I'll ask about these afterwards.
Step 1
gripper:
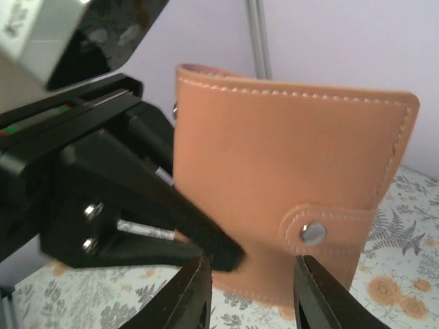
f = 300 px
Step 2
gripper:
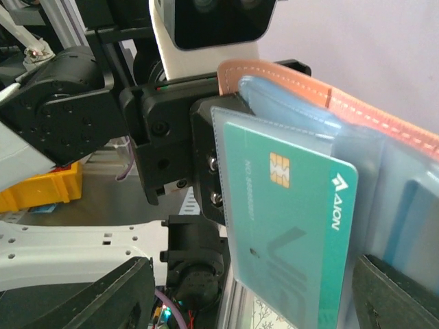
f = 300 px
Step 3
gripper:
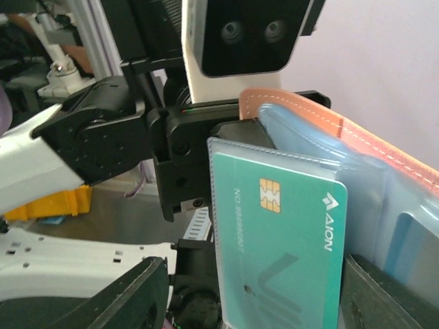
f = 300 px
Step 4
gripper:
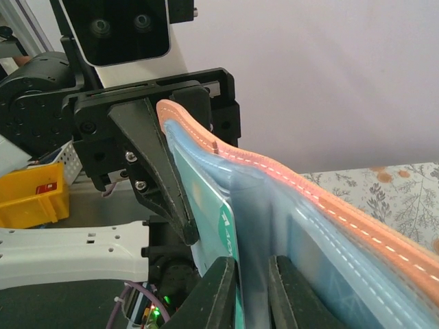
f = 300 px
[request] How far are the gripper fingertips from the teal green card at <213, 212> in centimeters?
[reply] 2.4 centimetres.
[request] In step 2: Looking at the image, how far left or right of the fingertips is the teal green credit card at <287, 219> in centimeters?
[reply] Right by 1.0 centimetres.
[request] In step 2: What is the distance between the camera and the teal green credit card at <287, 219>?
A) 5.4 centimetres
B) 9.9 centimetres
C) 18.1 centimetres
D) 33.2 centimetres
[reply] B) 9.9 centimetres
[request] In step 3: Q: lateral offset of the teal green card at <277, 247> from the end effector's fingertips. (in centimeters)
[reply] Right by 0.7 centimetres.
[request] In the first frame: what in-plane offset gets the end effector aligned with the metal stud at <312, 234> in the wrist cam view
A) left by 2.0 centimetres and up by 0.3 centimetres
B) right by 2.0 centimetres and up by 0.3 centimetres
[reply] B) right by 2.0 centimetres and up by 0.3 centimetres
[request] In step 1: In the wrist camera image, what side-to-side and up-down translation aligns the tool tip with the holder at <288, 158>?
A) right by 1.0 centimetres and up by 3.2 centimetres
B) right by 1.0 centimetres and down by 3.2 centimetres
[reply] A) right by 1.0 centimetres and up by 3.2 centimetres
